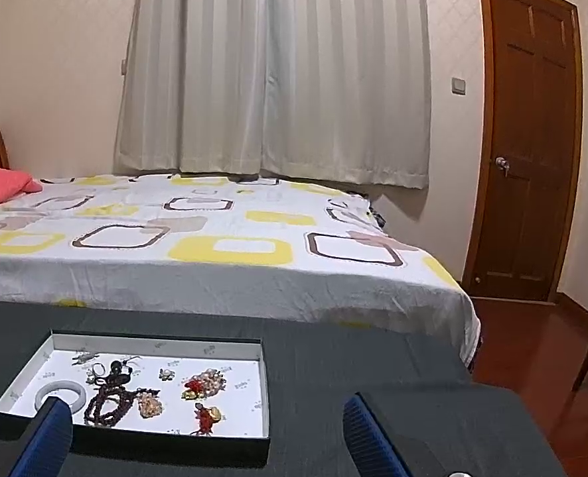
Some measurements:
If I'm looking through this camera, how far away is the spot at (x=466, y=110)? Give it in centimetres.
213.3
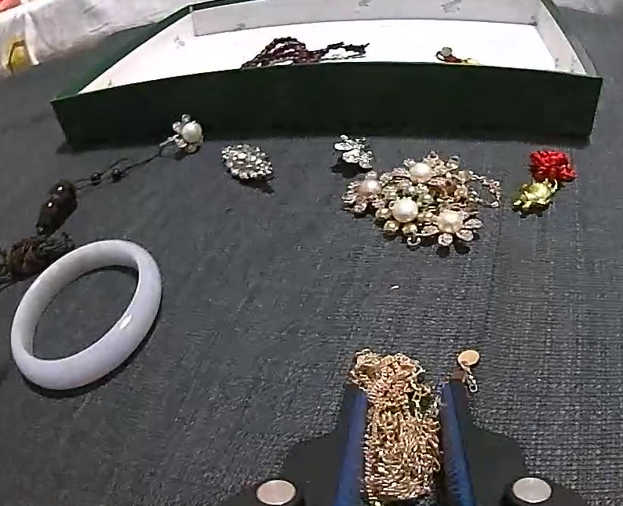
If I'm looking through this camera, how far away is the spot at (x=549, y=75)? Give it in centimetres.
19.5
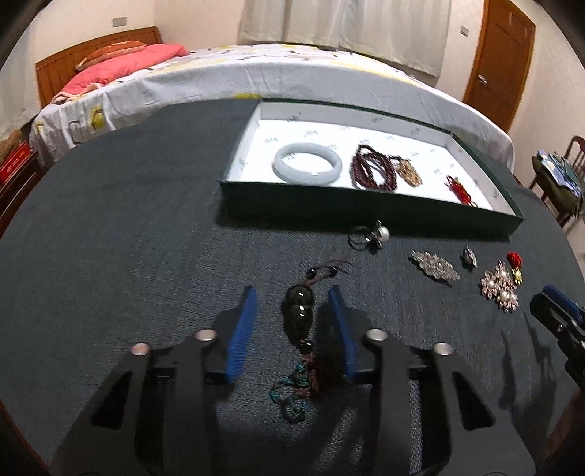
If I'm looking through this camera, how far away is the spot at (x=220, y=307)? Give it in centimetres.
12.4
